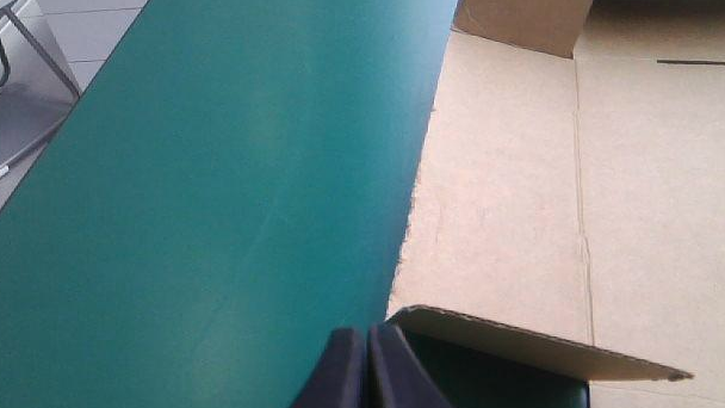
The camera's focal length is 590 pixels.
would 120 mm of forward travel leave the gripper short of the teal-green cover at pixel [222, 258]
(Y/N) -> Y
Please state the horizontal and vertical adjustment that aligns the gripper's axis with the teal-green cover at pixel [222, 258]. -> 82 mm to the left and 79 mm down
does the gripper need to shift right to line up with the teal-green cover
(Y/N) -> N
